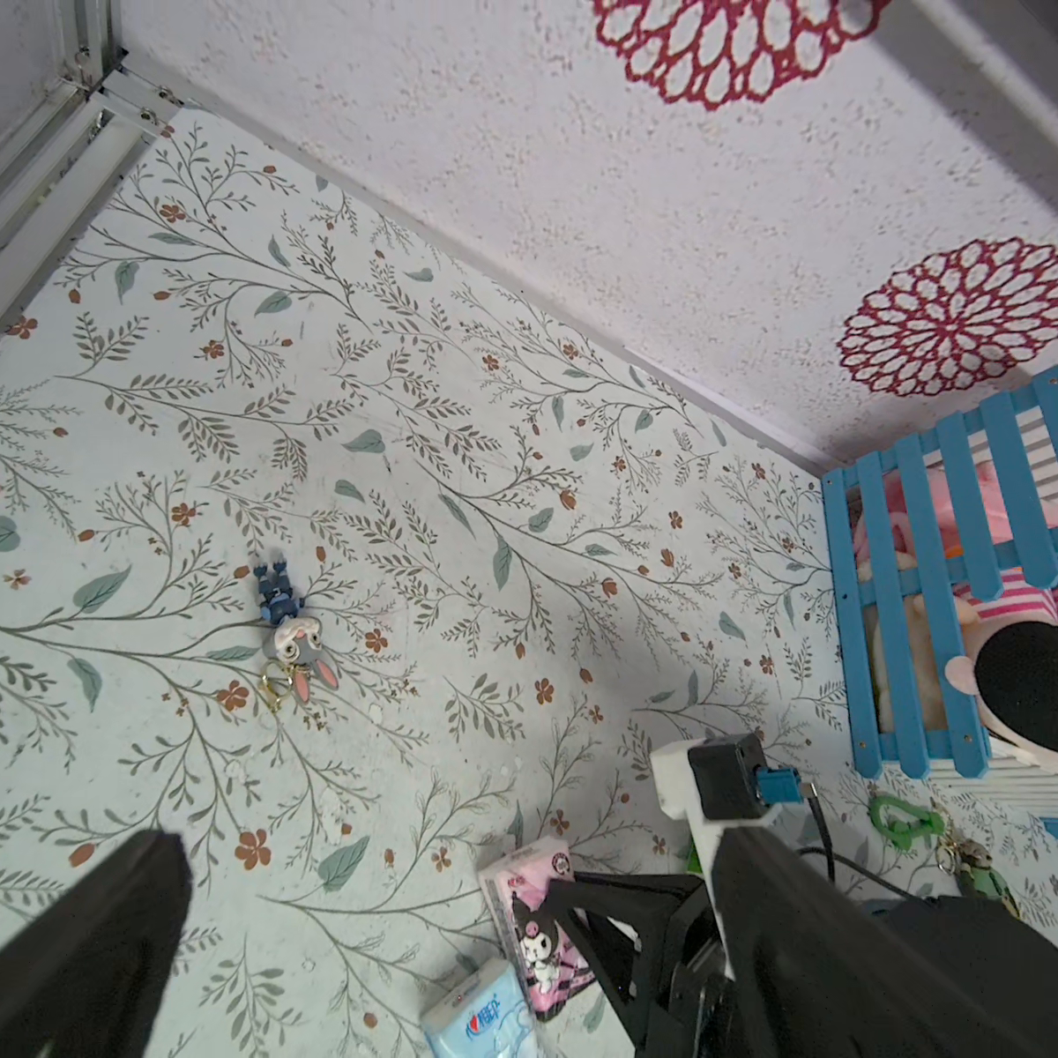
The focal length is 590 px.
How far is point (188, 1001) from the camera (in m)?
0.278
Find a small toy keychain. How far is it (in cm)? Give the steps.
Position in the image: (293, 648)
Edge pixels: (259, 565), (305, 703)
Apparent span = √((305 − 259)² + (703 − 565)²) = 145 px
Actual span ≈ 8.4 cm
Distance = focal length × actual span / apparent span = 590 × 8.4 / 145 = 34.2 cm
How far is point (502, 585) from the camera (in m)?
0.438
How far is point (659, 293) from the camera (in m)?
0.574
